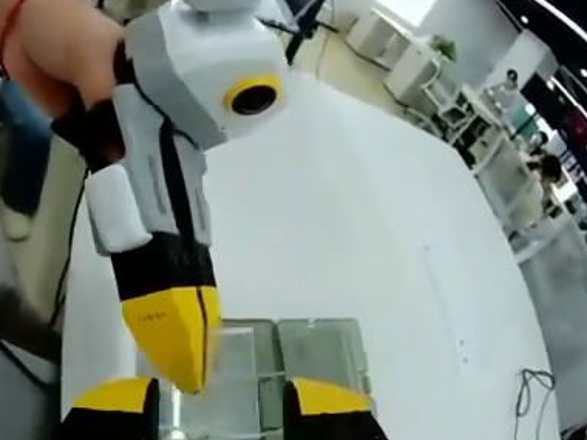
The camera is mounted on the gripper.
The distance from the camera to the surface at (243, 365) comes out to 305mm.
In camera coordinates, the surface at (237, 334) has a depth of 314mm.
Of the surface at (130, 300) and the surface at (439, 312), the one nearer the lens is the surface at (130, 300).
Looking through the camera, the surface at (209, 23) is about 122mm away.
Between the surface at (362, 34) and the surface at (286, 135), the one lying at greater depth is the surface at (362, 34).
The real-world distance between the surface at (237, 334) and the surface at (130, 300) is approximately 222mm.
